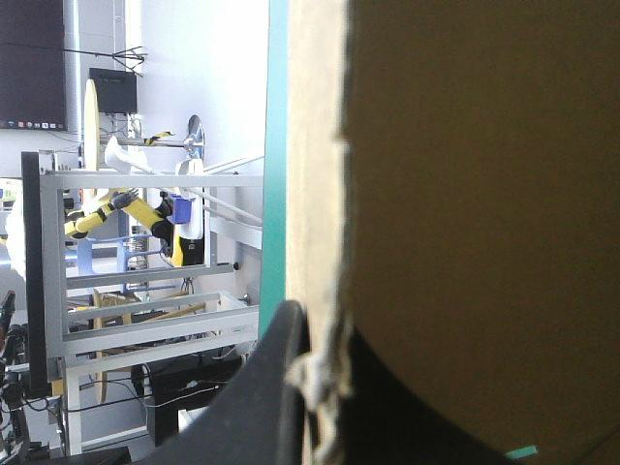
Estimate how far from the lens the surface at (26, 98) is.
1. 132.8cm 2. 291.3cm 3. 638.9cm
2. 291.3cm
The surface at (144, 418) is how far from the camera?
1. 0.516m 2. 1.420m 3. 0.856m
2. 1.420m
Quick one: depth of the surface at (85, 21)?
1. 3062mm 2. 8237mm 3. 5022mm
1. 3062mm
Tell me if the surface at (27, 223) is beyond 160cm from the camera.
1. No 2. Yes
1. No
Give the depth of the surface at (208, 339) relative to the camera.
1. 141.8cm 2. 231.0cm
1. 141.8cm
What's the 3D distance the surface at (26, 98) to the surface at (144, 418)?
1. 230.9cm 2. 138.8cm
1. 230.9cm
